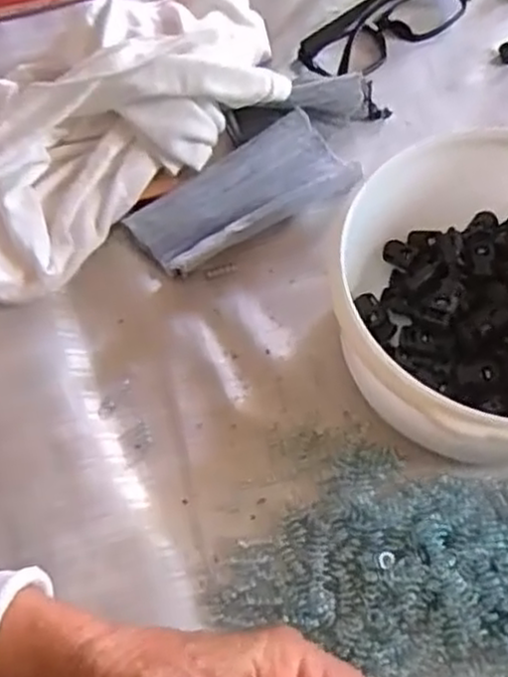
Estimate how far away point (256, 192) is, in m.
0.41
